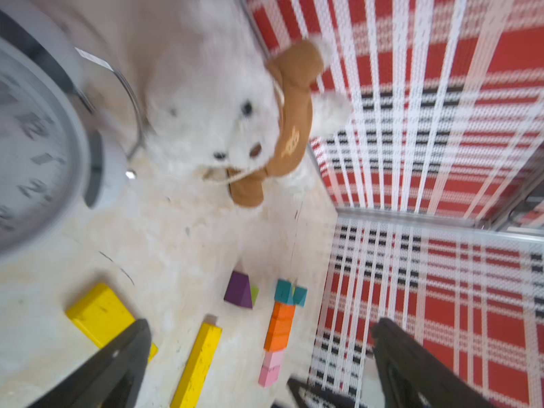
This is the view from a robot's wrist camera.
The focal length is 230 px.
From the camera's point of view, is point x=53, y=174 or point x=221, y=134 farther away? Of point x=221, y=134 and point x=53, y=174, the more distant from the viewpoint is point x=221, y=134.
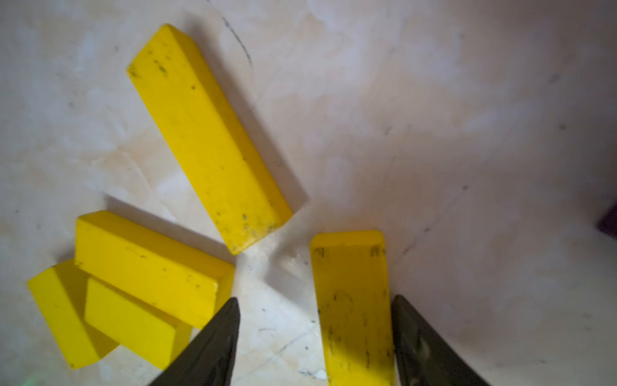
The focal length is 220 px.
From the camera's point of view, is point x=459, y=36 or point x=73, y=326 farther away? Of point x=73, y=326 and point x=459, y=36, the more distant from the viewpoint is point x=73, y=326.
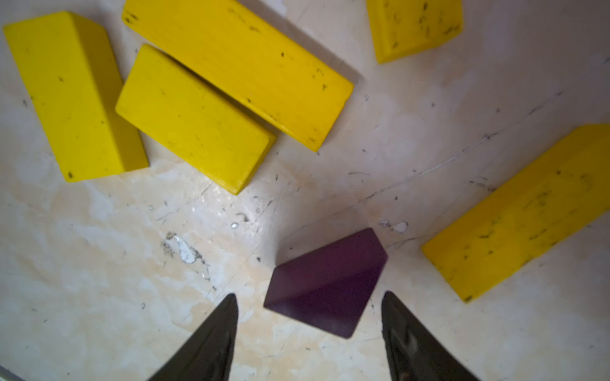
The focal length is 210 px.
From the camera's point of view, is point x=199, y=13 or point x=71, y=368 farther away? Of point x=71, y=368 and point x=199, y=13, the more distant from the viewpoint is point x=71, y=368.
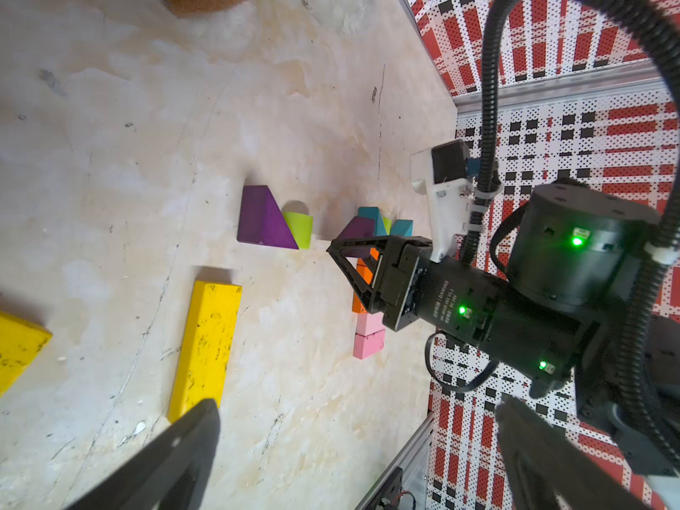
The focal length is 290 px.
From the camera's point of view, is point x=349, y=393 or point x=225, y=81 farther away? Of point x=225, y=81 and point x=349, y=393, the more distant from the viewpoint is point x=349, y=393.
